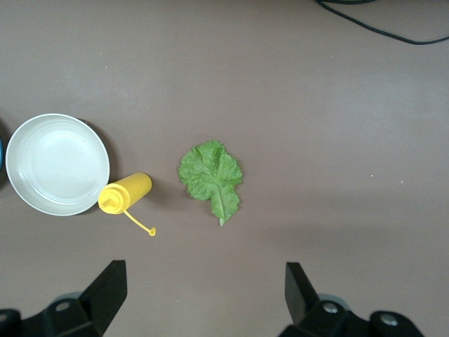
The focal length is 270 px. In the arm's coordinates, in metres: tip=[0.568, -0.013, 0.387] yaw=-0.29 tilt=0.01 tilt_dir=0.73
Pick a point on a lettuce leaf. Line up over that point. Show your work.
Lettuce leaf: at (209, 172)
Spot straight below the gripper: (218, 179)
Gap right in the picture ≈ -0.018 m
Gap up in the picture ≈ 0.014 m
Picture right, in the arm's axes = (cos(yaw), sin(yaw)) = (cos(-0.29), sin(-0.29)) = (0.958, -0.286)
Picture up, in the arm's axes = (-sin(yaw), cos(yaw)) = (0.286, 0.958)
Move = gap right × picture right + gap up × picture up = -0.018 × (0.958, -0.286) + 0.014 × (0.286, 0.958) = (-0.013, 0.019) m
Goal = tip + move = (0.568, -0.013) + (-0.013, 0.019) = (0.555, 0.006) m
Distance to move = √((-0.013)² + 0.019²) = 0.023 m
Lined up already (within 0.02 m)? 0.023 ≥ 0.02, so no
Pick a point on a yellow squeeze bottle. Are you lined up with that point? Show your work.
Yellow squeeze bottle: at (121, 194)
Spot straight below the gripper: (218, 179)
Gap right in the picture ≈ -0.143 m
Gap up in the picture ≈ -0.003 m
Picture right, in the arm's axes = (cos(yaw), sin(yaw)) = (cos(-0.29), sin(-0.29)) = (0.958, -0.286)
Picture up, in the arm's axes = (-sin(yaw), cos(yaw)) = (0.286, 0.958)
Move = gap right × picture right + gap up × picture up = -0.143 × (0.958, -0.286) + (-0.003) × (0.286, 0.958) = (-0.138, 0.038) m
Goal = tip + move = (0.568, -0.013) + (-0.138, 0.038) = (0.430, 0.025) m
Distance to move = √((-0.138)² + 0.038²) = 0.143 m
Lined up (within 0.02 m)? 0.143 ≥ 0.02, so no
